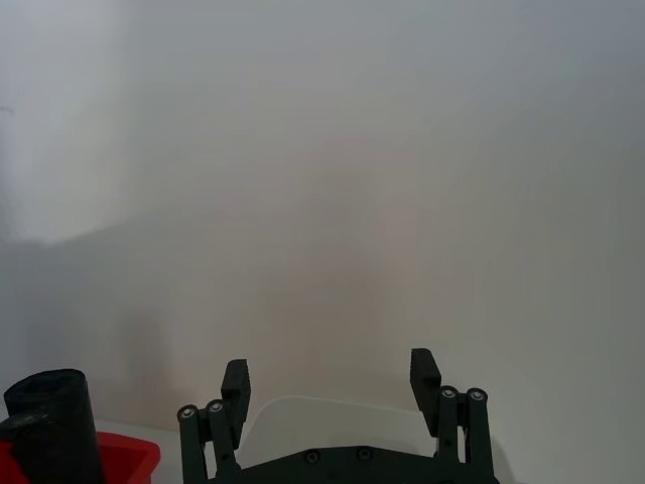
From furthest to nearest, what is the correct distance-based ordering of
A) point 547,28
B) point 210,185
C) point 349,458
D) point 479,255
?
point 210,185, point 479,255, point 547,28, point 349,458

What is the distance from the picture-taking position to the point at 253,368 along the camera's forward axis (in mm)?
416

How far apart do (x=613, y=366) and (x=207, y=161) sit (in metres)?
0.410

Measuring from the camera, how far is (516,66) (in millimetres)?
301

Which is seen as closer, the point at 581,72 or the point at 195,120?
the point at 581,72

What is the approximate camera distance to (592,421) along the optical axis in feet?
1.209

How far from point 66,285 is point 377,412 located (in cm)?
35.1

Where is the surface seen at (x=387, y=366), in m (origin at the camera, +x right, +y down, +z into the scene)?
(0.066, 0.122, 0.390)

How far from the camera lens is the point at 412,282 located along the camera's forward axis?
1.189ft

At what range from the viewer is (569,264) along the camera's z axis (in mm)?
334

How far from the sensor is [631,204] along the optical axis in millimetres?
313

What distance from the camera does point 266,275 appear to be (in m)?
0.385

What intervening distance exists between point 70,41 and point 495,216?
40.8 centimetres

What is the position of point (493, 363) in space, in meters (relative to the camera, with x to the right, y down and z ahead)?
(0.162, 0.113, 0.370)

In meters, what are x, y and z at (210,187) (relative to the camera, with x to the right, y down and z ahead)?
(-0.103, -0.052, 0.371)

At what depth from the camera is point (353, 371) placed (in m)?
0.397

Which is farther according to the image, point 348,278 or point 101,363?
point 101,363

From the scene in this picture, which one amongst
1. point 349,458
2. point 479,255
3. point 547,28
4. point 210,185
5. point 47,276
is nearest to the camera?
point 349,458

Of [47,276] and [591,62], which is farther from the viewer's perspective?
[47,276]

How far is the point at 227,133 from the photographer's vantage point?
35.5 cm

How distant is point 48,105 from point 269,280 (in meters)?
0.270

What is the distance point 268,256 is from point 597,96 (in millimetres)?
298

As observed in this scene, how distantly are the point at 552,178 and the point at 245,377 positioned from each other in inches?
11.49
